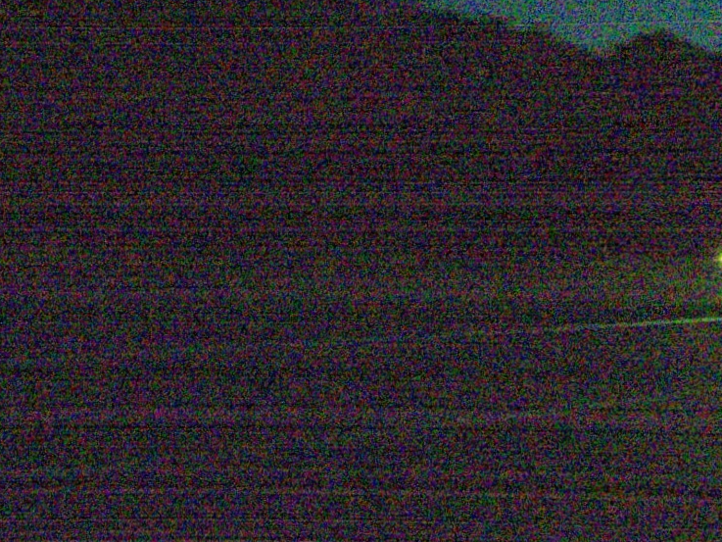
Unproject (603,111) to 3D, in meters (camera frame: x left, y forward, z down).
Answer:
(-14.59, 62.77, -9.56)

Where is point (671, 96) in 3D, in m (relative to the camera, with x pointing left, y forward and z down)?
(-19.50, 66.09, -10.86)

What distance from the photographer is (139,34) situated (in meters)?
37.8

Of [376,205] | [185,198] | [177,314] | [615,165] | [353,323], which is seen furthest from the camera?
[615,165]

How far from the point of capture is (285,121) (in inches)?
1536

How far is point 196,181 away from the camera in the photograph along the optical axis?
3829 cm

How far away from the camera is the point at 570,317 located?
1591cm

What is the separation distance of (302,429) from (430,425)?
3.23 feet

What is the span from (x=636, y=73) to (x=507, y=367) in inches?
2382

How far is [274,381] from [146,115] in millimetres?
35921

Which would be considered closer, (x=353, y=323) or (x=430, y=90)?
(x=353, y=323)

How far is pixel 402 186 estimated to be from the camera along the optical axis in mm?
45826

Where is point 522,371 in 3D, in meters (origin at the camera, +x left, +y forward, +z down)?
(-1.55, 10.06, 0.95)

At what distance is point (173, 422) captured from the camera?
22.3 feet

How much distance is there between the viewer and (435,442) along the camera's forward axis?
6725 mm

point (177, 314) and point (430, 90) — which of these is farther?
point (430, 90)

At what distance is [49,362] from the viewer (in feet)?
29.5

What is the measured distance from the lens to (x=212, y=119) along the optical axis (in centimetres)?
3949

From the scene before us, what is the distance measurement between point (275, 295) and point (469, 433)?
6.74m

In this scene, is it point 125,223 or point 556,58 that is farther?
point 556,58

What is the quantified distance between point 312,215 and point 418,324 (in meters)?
30.7

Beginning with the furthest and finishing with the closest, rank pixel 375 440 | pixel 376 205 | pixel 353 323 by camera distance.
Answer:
pixel 376 205, pixel 353 323, pixel 375 440

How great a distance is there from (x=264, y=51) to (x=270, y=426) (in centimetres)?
3509
